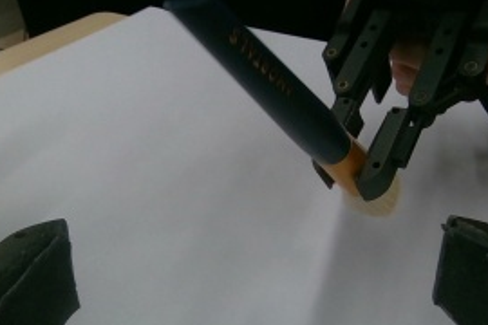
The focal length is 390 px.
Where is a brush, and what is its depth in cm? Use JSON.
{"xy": [295, 109], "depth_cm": 12.0}
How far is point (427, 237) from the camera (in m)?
0.266
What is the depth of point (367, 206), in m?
0.196
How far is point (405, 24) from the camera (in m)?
0.203
